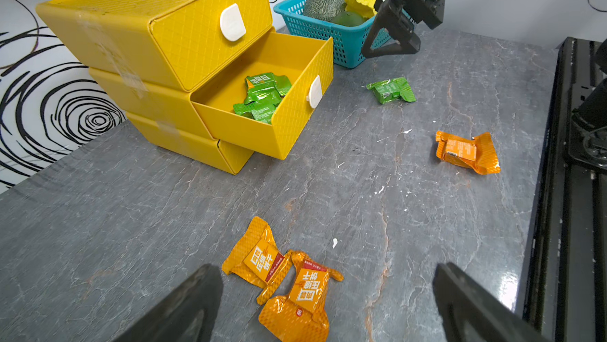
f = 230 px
Along the direction of approach, how far does the bottom drawer located at (217, 154) lie ahead of the tips (inches)? Tell me briefly.
Answer: Looks like 9.0 in.
How far to the left or right of where the gripper is pointing is the bottom drawer located at (217, 154) (inches)? Tell me briefly.
Answer: About 6.2 in left, I think.
Give me the range from the camera to the green packet located at (391, 89). In inches, please. Answer in a sentence.
Answer: That's 18.0 in.
Tell me the sideways offset of the green packet located at (391, 89) relative to the end effector. In inches, please. Tell me briefly.
Answer: Roughly 5.1 in right for the green packet located at (391, 89).
